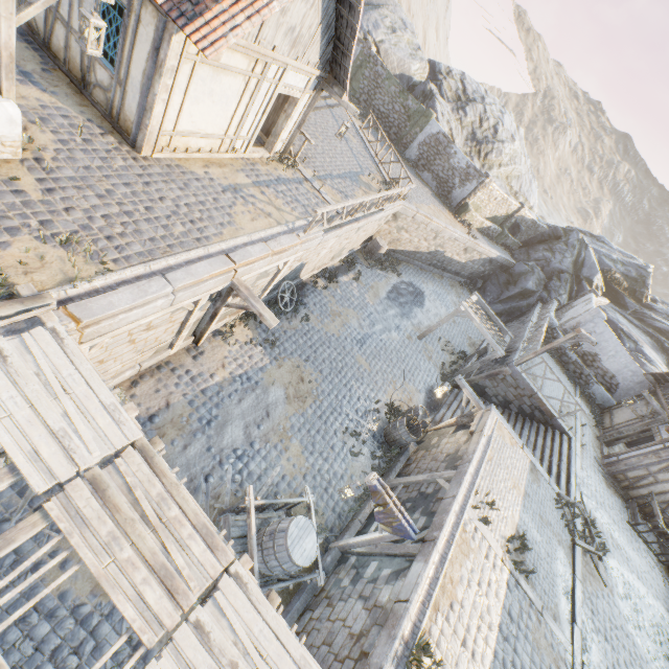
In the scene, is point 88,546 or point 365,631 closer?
point 88,546

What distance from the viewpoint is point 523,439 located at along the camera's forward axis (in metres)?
14.4

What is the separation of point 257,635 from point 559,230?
1337 inches

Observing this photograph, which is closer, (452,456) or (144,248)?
(144,248)

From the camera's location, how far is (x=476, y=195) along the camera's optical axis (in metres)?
24.2

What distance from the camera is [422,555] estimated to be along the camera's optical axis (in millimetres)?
6914

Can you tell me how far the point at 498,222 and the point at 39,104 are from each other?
2929 centimetres

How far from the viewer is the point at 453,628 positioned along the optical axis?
625 centimetres

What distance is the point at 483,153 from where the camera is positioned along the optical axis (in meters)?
28.9

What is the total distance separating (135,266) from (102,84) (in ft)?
16.1

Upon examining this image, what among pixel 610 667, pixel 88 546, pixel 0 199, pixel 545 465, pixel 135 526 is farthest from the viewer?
pixel 545 465

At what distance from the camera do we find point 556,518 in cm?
1055

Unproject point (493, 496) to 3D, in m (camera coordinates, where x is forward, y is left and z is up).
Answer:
(9.25, -4.41, -4.47)

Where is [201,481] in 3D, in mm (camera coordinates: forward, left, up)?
(8062, 3212, -3540)

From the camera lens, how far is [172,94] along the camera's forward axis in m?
7.36

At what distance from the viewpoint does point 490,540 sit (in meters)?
8.13

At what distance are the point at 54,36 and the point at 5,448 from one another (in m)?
9.47

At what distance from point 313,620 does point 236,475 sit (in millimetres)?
3557

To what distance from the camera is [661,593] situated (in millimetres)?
12016

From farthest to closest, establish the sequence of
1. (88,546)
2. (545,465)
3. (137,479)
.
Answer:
(545,465)
(137,479)
(88,546)

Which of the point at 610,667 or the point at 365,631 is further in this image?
the point at 610,667

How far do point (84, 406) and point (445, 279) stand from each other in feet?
82.6

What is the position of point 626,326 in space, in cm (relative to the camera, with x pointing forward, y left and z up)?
(2652, -2316, 62)
